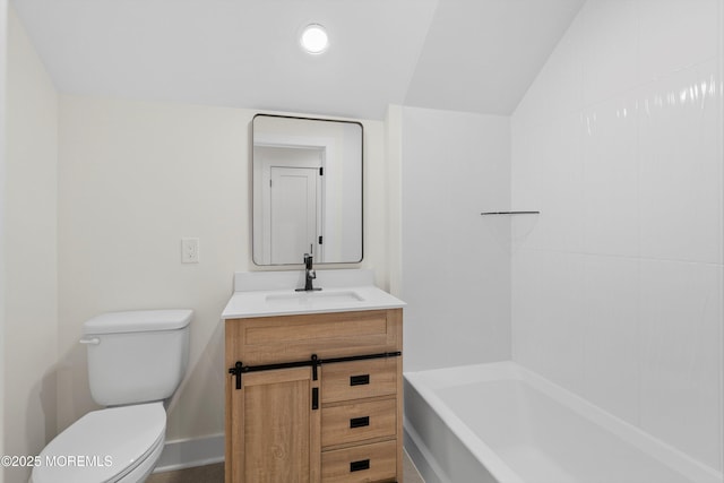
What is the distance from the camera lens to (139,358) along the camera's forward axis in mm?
1512

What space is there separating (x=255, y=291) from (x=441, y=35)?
5.21ft

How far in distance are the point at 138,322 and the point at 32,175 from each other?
0.74 m

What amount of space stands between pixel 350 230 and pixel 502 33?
4.14ft

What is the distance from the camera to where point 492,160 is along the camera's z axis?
6.93ft

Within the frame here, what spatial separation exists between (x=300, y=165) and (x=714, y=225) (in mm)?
1723

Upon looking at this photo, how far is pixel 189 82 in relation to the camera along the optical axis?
1700 millimetres

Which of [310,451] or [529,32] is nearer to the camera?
[310,451]

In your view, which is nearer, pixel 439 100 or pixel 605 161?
pixel 605 161

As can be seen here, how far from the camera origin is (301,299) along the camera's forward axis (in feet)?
5.75

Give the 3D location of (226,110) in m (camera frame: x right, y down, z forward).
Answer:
(-0.71, -0.69, 1.82)

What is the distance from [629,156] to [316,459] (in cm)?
179

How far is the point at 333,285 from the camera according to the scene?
1.95 metres

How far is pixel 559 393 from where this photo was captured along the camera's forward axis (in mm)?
1754

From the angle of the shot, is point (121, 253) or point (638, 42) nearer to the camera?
point (638, 42)

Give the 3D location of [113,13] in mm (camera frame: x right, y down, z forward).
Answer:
(-1041, -958, 1460)

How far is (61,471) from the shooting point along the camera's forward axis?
1078mm

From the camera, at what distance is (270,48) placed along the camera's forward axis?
166 centimetres

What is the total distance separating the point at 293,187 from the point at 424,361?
1.24m

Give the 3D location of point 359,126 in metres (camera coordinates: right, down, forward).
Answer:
(-0.02, -0.66, 2.00)

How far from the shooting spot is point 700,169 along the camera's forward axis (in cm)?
121
